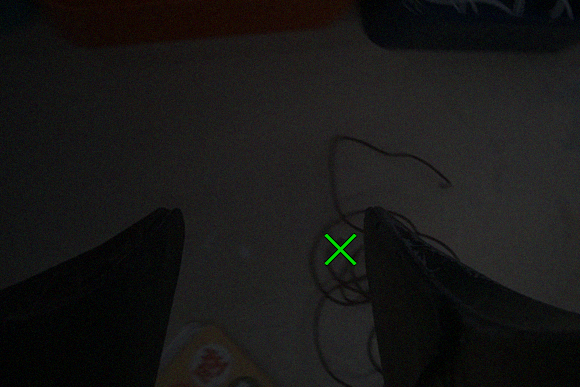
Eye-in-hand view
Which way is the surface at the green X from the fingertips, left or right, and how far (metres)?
right by 0.035 m
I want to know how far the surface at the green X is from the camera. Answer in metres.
0.294 m
